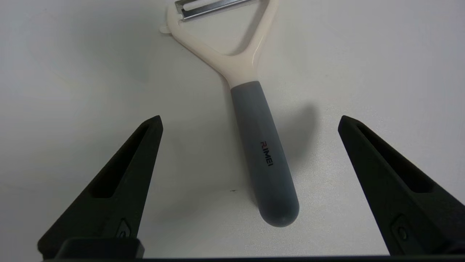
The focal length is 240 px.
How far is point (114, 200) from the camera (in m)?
0.072
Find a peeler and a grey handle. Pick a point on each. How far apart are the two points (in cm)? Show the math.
Peeler: at (275, 194), depth ~ 12.7 cm
Grey handle: at (267, 163), depth ~ 12.6 cm
Offset across the image ~ 1.7 cm
Depth offset = 12.7 - 12.6 = 0.1 cm
Distance = sqrt(offset across the image**2 + depth offset**2) = sqrt(1.7**2 + 0.1**2) = 1.7 cm
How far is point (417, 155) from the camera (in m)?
0.149
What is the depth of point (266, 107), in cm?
13.3
